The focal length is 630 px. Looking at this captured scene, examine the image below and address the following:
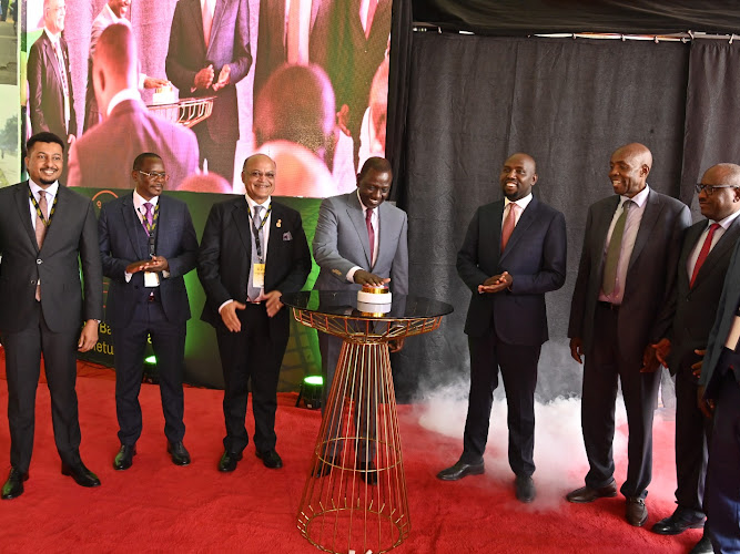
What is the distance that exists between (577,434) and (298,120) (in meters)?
3.45

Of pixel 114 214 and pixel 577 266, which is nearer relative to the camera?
pixel 114 214

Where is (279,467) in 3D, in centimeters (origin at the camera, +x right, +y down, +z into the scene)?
(-57, 120, 398)

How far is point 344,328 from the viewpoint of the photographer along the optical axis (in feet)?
9.57

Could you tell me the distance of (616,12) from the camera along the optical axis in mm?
4890

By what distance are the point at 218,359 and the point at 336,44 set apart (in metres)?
2.99

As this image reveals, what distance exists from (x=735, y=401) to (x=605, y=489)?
1247 mm

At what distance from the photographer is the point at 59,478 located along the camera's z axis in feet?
12.3

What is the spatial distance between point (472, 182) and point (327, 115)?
137 centimetres

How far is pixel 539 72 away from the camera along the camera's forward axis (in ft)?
16.7

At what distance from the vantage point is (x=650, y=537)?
10.8 feet

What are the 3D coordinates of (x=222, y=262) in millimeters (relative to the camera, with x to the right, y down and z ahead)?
(-897, -91, 3854)

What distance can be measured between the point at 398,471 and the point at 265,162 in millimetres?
1968

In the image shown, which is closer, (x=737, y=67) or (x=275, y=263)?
(x=275, y=263)

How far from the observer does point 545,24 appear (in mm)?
4981

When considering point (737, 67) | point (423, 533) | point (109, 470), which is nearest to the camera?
point (423, 533)

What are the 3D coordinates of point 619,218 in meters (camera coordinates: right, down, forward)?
(1.40, -0.33, 3.51)

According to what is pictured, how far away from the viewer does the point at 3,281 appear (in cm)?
338

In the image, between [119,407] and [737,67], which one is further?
[737,67]

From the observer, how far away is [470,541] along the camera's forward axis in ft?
10.5

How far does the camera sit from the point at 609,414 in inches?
143

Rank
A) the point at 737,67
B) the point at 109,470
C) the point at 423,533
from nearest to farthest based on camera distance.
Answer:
the point at 423,533
the point at 109,470
the point at 737,67

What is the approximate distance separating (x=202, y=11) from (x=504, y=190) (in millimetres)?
3428
